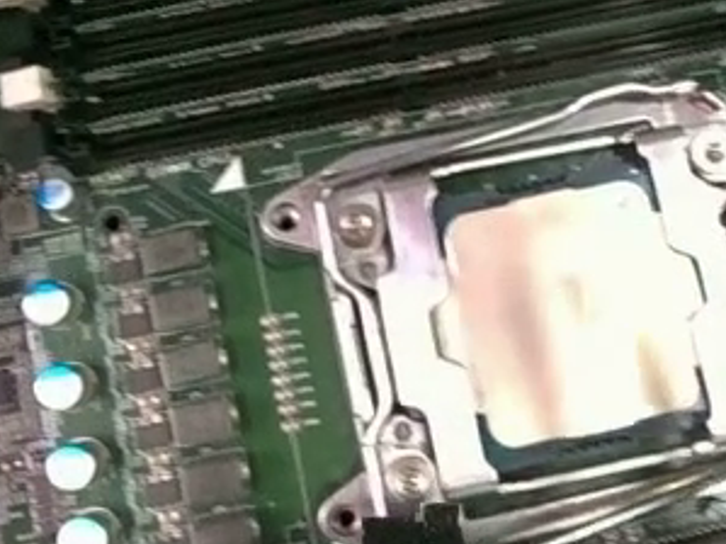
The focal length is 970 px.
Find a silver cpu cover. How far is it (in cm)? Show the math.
Location: (559, 312)
Edge pixels: (512, 125), (592, 443)
Apparent size = sqrt((592 - 512)^2 + (443 - 125)^2) = 328 px
Actual size: about 6.0 cm
Depth = focal length * actual size / apparent size = 970 * 6.0 / 328 = 17.7 cm
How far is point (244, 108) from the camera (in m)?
0.184
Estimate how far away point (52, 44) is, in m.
0.173
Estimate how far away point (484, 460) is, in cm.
17.0
